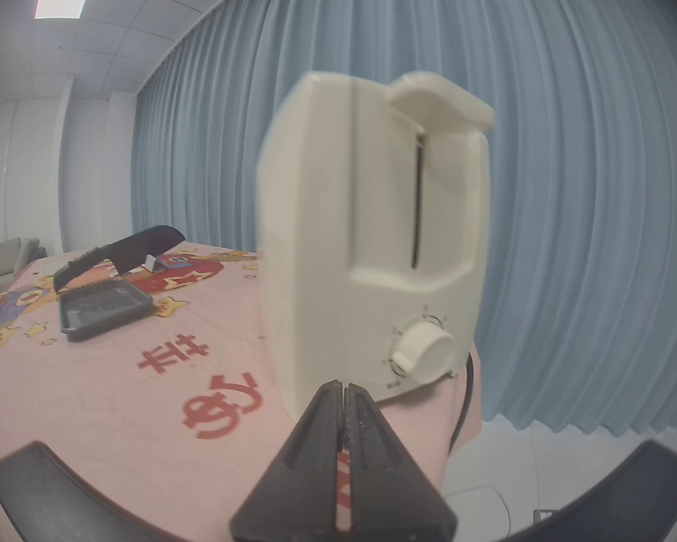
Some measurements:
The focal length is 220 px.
distance from camera to the spot at x=208, y=169, in cm?
Answer: Approx. 133.2 cm.
What's the camera's distance to the knob at x=422, y=350, in cm?
Answer: Approx. 8.8 cm.
Which is nearer to us in this shot, the lever at x=439, y=101 or the spot at x=197, y=252?
Answer: The lever at x=439, y=101.
If I drew a straight line from the knob at x=422, y=350 to the lever at x=439, y=101, how long would it be, in cm?
Answer: Approx. 10.0 cm.
depth of the spot at x=376, y=330
Give it in cm.
Answer: Approx. 9.2 cm.
what depth is the spot at x=232, y=370 at
Give it in cm.
Answer: Approx. 13.6 cm.
